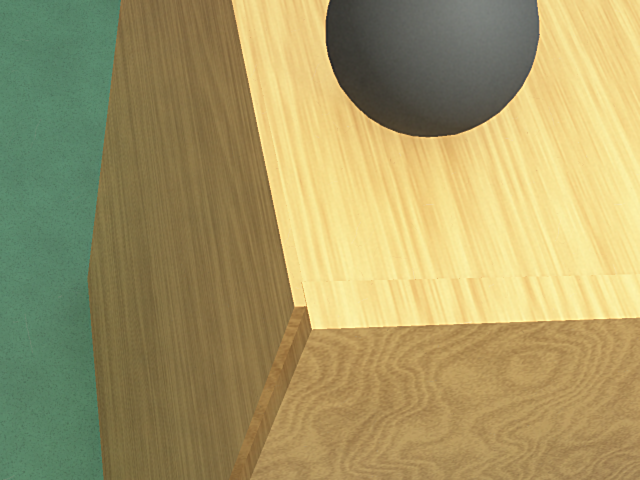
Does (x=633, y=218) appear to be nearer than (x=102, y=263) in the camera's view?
Yes

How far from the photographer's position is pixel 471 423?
38.4 cm

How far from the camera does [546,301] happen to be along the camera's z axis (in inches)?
13.36

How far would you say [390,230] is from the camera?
0.343 m

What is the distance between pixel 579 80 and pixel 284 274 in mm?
148

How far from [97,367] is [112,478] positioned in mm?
111

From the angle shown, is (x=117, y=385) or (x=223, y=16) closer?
(x=223, y=16)

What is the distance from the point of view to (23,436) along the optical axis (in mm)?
814

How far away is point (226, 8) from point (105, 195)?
1.306 feet

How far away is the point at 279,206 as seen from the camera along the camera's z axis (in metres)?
0.339

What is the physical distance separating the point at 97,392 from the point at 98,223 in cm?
12.8

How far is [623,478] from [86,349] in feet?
1.690

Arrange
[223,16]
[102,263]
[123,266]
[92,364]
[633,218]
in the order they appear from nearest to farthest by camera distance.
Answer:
[633,218]
[223,16]
[123,266]
[102,263]
[92,364]

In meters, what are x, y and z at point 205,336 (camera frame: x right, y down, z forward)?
(-0.045, 0.038, 0.442)

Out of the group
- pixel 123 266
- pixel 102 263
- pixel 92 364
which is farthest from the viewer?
pixel 92 364

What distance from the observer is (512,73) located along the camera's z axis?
0.334m

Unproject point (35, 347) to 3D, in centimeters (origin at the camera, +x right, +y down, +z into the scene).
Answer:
(-21.8, 8.2, 86.0)

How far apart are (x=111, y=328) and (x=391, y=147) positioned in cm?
42.8

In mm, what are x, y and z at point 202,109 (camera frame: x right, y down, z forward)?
(-46, -51, 443)

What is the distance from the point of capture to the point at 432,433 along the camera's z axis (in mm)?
384

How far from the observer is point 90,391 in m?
0.849

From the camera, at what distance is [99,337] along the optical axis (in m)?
0.825
